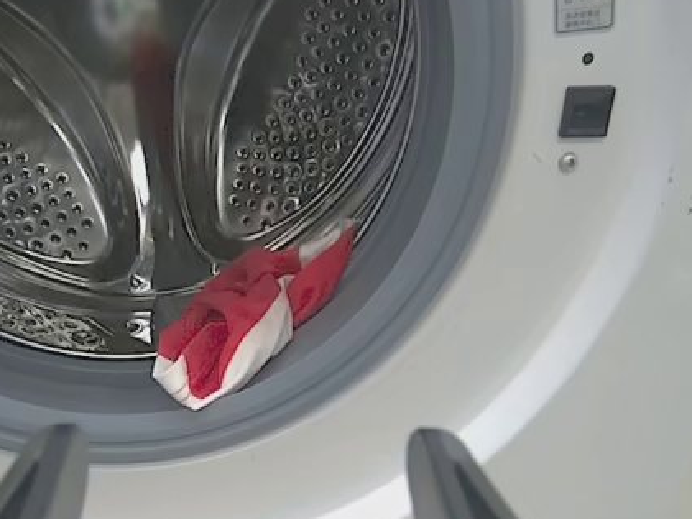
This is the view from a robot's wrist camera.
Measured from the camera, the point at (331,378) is 0.36 meters away.
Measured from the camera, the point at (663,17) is 0.32 meters away.
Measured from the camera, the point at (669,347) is 0.37 meters away.
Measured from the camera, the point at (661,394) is 0.38 meters away.
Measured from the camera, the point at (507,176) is 0.34 meters away.
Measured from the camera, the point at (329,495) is 0.39 meters away.
